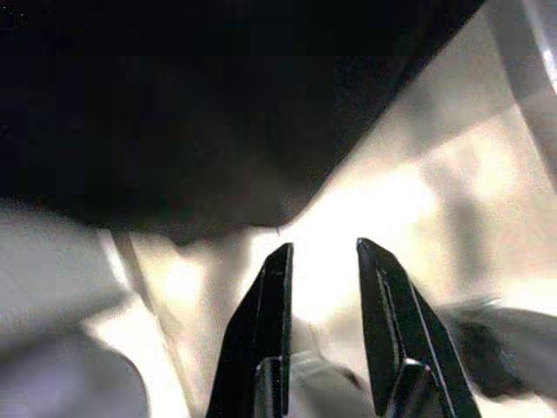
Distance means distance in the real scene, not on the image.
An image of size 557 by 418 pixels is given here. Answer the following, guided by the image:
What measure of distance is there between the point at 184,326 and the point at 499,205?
63.3cm

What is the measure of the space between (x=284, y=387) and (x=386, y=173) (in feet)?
2.096

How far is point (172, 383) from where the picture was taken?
0.609 meters

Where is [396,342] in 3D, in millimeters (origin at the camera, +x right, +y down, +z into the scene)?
(24, 28, 73)

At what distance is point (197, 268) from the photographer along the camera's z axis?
2.164 feet

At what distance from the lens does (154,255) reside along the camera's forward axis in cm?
65.2

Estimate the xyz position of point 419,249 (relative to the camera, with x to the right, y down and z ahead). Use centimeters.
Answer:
(25.7, 7.7, 65.2)

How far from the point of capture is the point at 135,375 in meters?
0.554

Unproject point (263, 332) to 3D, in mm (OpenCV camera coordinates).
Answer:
(-4, 27, 75)

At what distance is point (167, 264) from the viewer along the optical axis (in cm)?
66.3

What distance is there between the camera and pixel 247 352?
72 millimetres

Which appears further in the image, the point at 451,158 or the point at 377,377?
the point at 451,158

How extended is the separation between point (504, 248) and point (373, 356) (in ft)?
2.276

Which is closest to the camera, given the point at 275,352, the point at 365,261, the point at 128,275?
the point at 275,352

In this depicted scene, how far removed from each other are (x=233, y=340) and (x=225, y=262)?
0.595 m

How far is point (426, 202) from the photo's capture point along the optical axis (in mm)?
664

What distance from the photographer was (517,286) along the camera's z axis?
643mm

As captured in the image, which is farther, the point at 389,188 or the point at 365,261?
the point at 389,188

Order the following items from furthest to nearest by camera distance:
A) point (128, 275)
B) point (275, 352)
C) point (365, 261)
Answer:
point (128, 275), point (365, 261), point (275, 352)

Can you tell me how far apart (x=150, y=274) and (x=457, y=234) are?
56.8cm

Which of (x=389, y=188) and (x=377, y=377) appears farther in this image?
(x=389, y=188)

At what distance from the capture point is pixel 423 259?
0.648 m

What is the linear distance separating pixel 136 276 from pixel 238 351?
56.4 cm
